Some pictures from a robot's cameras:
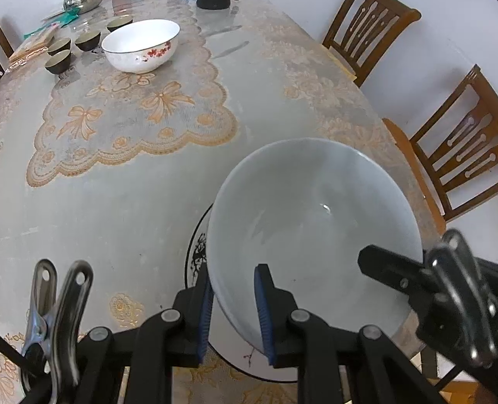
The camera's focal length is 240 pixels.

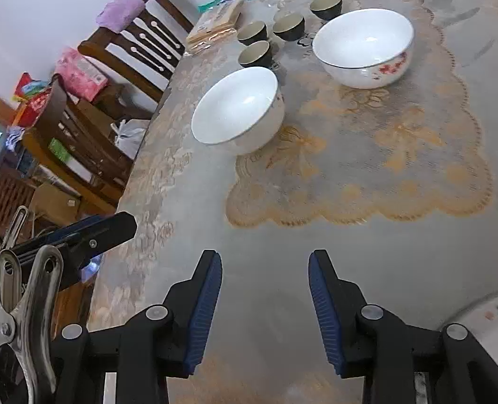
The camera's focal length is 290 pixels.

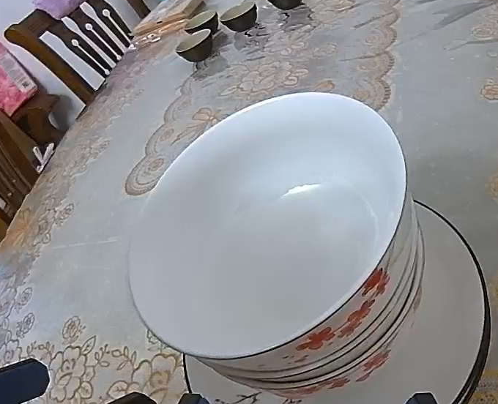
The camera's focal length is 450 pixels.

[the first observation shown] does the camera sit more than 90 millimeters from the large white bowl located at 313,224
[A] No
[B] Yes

B

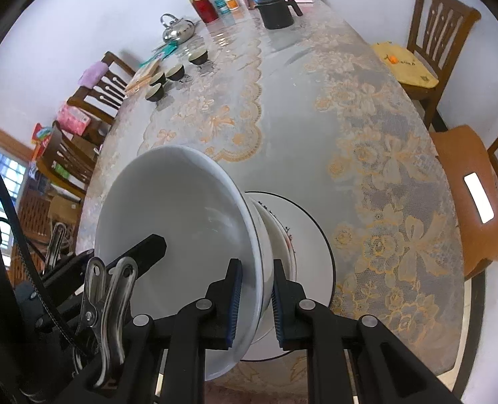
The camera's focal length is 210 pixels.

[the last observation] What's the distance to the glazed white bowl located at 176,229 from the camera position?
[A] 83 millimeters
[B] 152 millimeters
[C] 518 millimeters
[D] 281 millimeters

B

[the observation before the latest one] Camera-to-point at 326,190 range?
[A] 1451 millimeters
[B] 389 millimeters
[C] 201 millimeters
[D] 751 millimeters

C

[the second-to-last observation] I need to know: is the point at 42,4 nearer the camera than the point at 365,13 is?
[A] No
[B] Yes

A

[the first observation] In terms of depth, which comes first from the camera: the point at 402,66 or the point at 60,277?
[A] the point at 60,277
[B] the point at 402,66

A

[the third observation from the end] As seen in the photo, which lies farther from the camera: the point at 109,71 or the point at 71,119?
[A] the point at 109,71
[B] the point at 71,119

A

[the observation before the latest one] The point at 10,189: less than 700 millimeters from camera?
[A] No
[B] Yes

A

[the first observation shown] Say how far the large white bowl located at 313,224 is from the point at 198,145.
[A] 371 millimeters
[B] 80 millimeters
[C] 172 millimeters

C

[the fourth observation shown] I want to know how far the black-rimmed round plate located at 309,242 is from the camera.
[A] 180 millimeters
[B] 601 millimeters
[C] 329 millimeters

A

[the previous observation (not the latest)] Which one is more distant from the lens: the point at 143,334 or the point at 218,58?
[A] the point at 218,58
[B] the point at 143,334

A

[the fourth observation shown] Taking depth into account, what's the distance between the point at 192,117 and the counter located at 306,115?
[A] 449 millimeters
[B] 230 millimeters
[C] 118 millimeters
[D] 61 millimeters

B

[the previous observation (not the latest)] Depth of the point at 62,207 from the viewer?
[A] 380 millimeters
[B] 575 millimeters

B

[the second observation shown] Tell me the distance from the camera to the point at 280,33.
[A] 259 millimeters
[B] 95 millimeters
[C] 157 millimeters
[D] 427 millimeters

D

